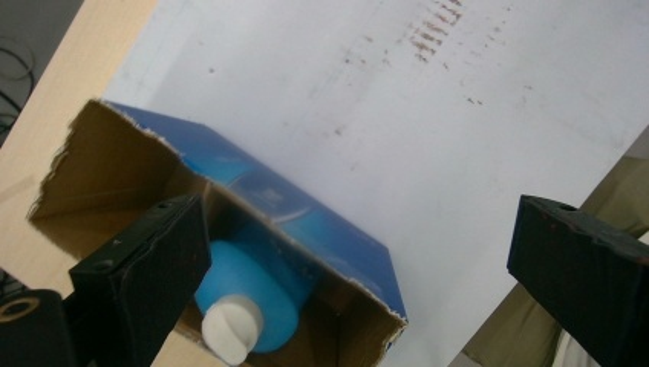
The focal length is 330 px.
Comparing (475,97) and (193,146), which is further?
(475,97)

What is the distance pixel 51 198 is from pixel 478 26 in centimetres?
41.8

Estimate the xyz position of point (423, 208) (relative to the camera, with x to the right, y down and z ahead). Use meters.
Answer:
(0.108, 0.027, 0.364)

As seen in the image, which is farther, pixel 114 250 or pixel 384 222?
pixel 384 222

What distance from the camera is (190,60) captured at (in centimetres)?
36.6

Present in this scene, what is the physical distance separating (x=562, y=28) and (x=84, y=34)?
521 mm

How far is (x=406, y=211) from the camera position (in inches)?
14.38

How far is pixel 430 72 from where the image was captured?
1.162 ft

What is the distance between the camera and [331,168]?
1.200ft

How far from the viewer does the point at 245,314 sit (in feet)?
0.61

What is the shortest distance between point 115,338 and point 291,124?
318 millimetres

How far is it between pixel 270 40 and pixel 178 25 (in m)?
0.10

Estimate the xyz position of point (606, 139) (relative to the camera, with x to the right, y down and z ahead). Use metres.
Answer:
(0.301, -0.047, 0.352)

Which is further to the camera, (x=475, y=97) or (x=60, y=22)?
(x=60, y=22)

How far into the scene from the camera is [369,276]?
23.5 centimetres

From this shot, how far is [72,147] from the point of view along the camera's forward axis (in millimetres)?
230

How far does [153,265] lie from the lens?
70 mm

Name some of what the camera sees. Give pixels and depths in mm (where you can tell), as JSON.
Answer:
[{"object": "box", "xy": [322, 230]}, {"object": "bottle", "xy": [253, 294], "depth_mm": 208}]
